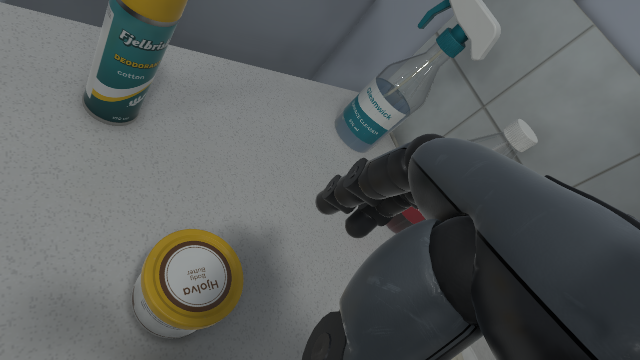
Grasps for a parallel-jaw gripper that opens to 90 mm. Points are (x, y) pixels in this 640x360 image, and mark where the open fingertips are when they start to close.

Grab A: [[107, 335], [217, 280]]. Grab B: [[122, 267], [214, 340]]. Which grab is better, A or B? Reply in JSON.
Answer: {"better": "B", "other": "finger_hits_object"}

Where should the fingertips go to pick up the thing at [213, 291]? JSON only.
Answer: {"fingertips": [[138, 245], [223, 331]]}

